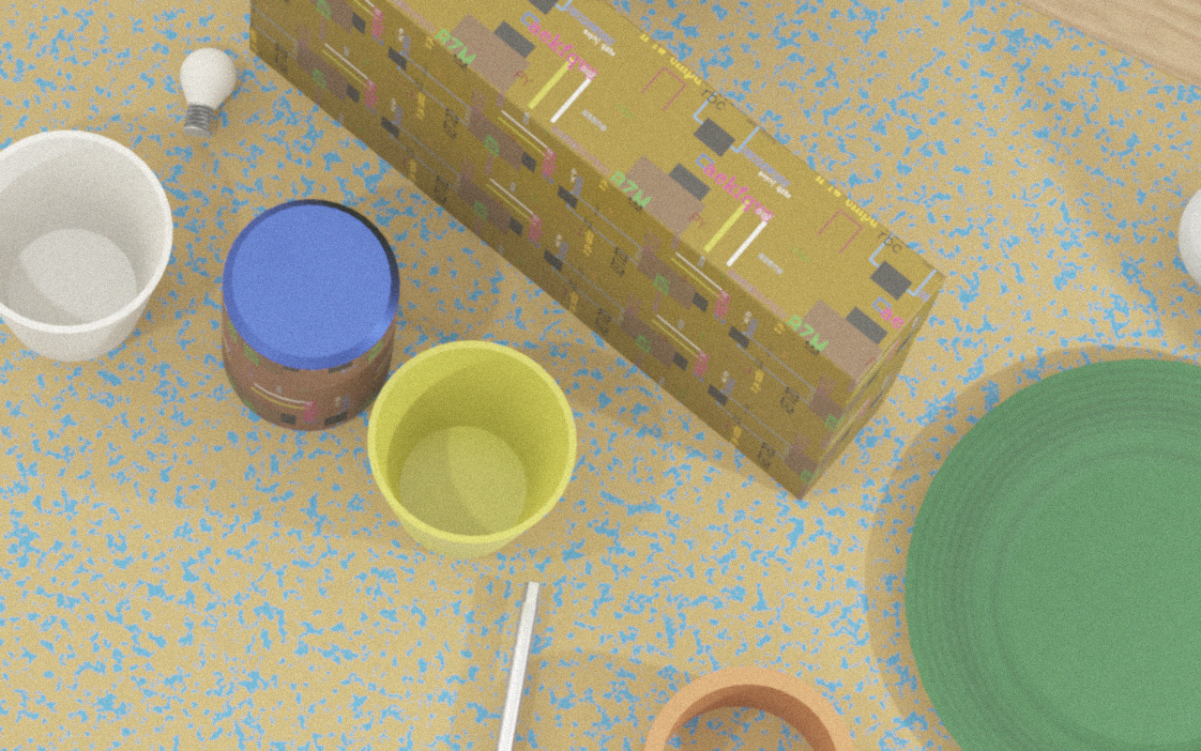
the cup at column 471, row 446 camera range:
7.1 feet
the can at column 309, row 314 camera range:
6.8 feet
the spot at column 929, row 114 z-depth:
7.3 feet
